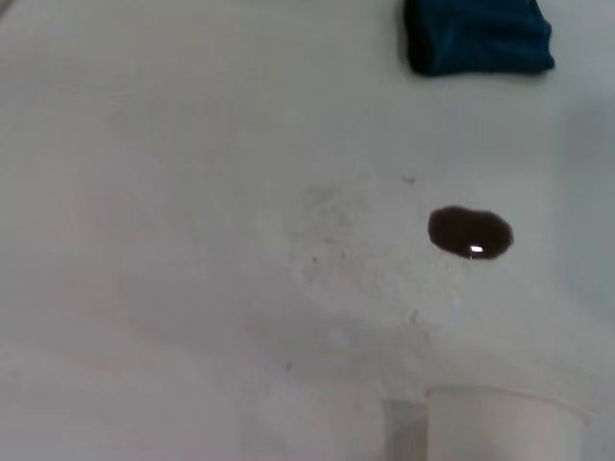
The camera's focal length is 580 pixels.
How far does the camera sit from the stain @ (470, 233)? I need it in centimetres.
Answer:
37 cm
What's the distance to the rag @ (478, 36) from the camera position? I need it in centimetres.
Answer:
44 cm
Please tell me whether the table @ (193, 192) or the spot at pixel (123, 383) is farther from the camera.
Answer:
the table @ (193, 192)
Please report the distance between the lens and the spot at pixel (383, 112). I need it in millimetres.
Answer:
413 mm
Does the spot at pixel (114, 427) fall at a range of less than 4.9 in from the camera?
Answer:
no
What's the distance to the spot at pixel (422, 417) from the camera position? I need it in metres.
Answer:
0.31 m
